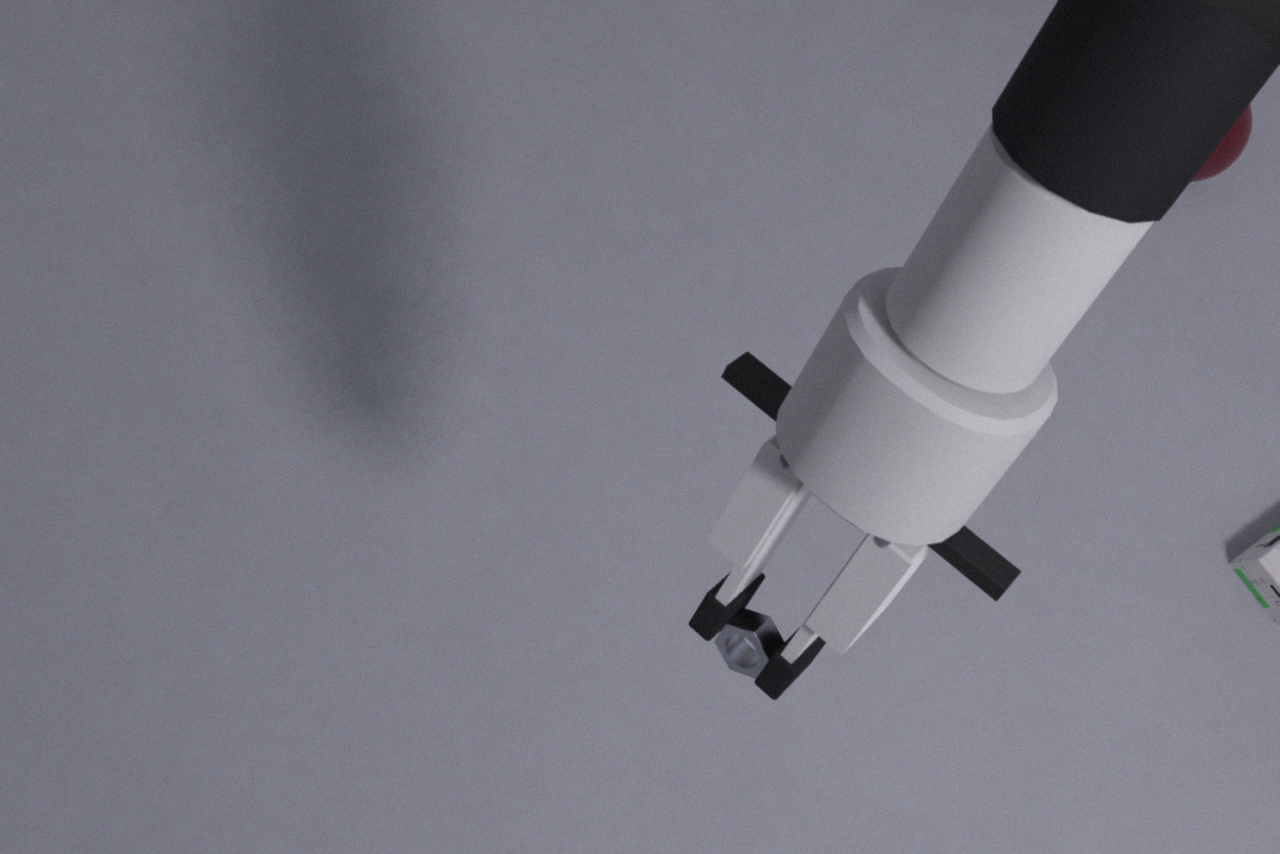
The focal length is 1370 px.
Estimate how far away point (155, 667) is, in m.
0.79
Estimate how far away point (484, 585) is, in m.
0.80
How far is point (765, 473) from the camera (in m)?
0.40
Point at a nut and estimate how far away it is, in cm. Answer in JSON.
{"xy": [754, 632], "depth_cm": 44.5}
